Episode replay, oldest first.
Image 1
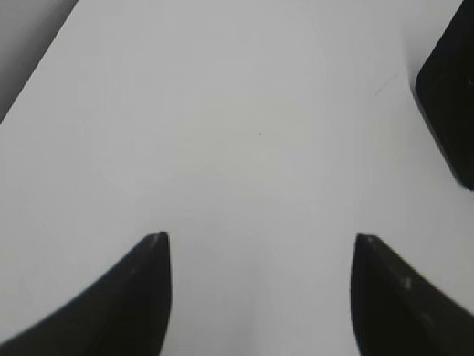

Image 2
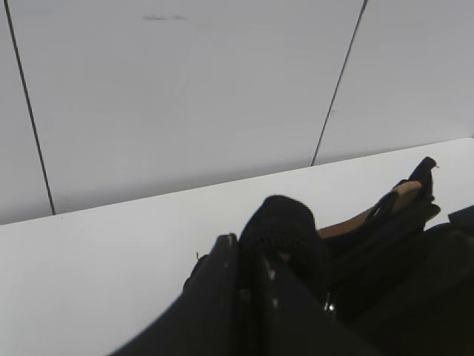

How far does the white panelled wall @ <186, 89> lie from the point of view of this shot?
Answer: 431 millimeters
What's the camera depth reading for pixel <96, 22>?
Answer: 352 millimeters
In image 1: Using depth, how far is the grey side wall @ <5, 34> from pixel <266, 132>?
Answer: 325 millimeters
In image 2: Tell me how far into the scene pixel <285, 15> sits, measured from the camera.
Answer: 423 millimeters
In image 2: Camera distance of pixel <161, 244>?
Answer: 428 millimeters
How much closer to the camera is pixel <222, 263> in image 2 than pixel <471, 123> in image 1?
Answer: 317 millimeters
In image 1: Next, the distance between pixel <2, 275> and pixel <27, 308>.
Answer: 39 millimeters
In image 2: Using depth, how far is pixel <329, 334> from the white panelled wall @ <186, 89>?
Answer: 392 millimeters
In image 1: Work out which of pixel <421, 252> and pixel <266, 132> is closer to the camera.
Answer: pixel <421, 252>
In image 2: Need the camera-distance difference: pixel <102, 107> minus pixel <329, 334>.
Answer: 340 millimeters
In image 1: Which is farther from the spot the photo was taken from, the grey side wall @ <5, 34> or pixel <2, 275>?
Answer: the grey side wall @ <5, 34>
